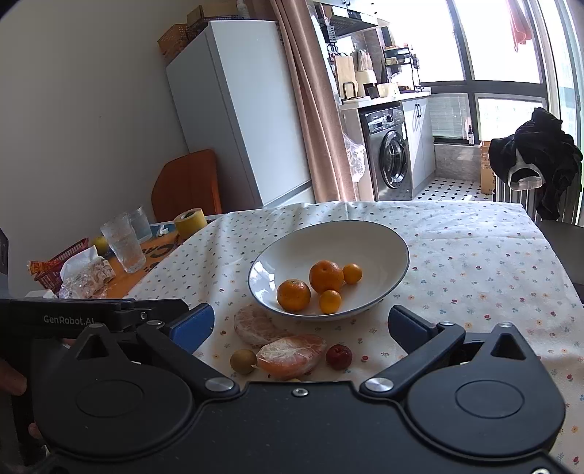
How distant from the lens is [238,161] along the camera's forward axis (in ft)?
3.656

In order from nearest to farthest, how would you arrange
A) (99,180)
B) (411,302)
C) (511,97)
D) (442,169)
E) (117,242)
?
(411,302) < (117,242) < (99,180) < (511,97) < (442,169)

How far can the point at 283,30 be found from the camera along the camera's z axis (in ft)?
3.342

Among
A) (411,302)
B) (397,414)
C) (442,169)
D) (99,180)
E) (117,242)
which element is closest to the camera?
(397,414)

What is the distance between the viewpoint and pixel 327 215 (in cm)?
54.8

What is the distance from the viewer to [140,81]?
1.083m

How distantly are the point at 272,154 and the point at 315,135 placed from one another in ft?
0.847

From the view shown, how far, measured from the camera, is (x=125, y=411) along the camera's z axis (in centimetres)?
4.0

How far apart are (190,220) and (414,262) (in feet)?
1.668

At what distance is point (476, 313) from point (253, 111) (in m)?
1.078

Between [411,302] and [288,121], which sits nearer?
[411,302]

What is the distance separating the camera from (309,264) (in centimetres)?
39.6

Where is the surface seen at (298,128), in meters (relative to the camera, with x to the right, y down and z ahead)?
(-0.005, -0.541, 1.235)

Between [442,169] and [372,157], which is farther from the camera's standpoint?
[442,169]

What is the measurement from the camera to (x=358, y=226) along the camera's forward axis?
40.4 cm

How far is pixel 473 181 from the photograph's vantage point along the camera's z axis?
7.467 feet

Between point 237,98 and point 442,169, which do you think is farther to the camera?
point 442,169

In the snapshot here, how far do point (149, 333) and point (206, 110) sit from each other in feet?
4.105

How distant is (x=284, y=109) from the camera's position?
1154 mm

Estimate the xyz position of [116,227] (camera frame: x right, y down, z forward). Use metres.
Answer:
(-0.405, -0.030, 0.505)

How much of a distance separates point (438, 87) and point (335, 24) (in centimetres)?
125.1

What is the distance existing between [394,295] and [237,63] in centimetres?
107.6

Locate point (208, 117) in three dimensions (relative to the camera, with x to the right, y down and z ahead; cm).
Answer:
(-41.6, -56.3, 110.4)
